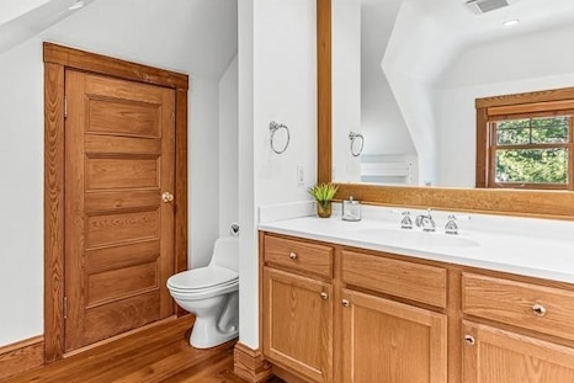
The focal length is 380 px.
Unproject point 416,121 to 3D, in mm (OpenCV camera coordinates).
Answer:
(718, -399, 2187)

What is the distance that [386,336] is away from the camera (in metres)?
1.62

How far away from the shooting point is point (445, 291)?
1466mm

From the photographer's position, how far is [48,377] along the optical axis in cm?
198

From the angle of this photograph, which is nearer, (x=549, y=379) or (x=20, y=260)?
(x=549, y=379)

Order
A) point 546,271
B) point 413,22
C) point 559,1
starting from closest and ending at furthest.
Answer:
point 546,271, point 559,1, point 413,22

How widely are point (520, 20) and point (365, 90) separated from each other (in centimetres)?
81

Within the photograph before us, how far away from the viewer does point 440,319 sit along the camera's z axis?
4.84ft

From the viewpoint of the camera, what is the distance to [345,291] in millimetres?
1732

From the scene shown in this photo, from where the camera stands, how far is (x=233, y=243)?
2.81 m

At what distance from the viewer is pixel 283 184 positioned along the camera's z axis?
86.6 inches

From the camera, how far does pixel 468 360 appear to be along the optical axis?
4.66 ft

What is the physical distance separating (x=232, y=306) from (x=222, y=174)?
1.09 m

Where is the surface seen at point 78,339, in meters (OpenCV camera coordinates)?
(-1.29, 0.91, 2.27)

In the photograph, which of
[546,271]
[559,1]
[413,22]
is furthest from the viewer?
[413,22]

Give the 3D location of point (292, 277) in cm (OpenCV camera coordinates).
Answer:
(2, 42, 193)

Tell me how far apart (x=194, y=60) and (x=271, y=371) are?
2.17 meters

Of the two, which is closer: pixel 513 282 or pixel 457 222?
pixel 513 282

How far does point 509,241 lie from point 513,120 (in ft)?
2.00

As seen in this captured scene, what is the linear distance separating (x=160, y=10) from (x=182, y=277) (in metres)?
1.75

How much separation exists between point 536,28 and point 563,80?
0.88ft

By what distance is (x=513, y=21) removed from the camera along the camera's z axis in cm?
185

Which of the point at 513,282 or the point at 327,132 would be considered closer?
the point at 513,282
